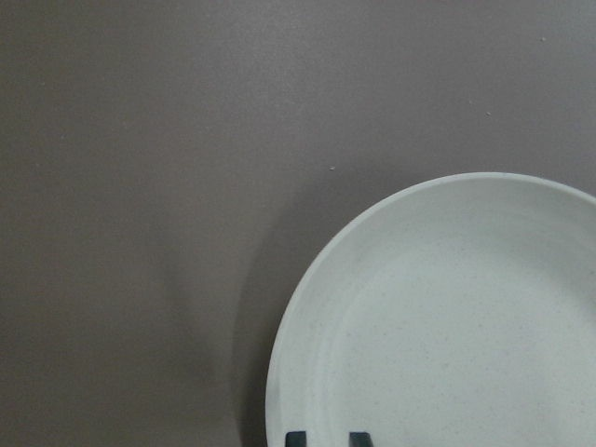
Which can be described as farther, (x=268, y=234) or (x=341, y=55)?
(x=341, y=55)

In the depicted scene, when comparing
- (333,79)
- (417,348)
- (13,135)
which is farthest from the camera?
(333,79)

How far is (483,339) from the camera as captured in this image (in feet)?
0.72

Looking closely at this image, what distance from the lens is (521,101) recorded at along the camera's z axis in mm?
284

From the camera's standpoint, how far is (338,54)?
24.6cm

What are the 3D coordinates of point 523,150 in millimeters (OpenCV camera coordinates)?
(143, -48, 275)

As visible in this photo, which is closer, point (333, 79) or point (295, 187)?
point (295, 187)

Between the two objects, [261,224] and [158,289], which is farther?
[261,224]

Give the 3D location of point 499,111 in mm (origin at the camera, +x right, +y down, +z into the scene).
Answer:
(128, -73, 276)

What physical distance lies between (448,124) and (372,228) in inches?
3.99

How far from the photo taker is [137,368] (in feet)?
0.59

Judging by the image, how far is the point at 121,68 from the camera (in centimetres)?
20.6

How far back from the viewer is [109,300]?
0.597 ft

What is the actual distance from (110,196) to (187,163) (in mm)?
38

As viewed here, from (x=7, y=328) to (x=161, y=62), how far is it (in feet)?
0.45

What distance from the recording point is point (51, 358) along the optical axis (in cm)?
17.1

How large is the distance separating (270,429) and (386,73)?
0.20 metres

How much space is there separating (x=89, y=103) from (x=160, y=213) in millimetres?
60

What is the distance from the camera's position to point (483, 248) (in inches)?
9.02

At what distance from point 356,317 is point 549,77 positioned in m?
0.23

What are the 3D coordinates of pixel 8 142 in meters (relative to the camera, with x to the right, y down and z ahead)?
(-0.123, -0.035, 0.183)

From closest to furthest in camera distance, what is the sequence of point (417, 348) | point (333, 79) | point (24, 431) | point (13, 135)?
point (24, 431)
point (13, 135)
point (417, 348)
point (333, 79)

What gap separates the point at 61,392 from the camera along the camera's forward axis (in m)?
0.17
